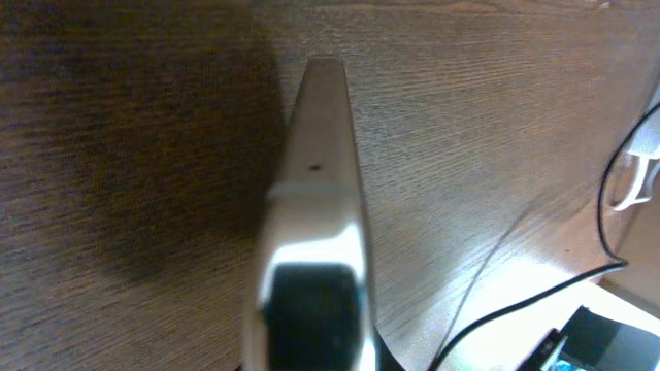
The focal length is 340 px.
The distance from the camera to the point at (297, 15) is three inches.
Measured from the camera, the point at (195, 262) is three inches away.
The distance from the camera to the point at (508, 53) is six inches.
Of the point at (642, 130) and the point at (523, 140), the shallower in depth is the point at (523, 140).
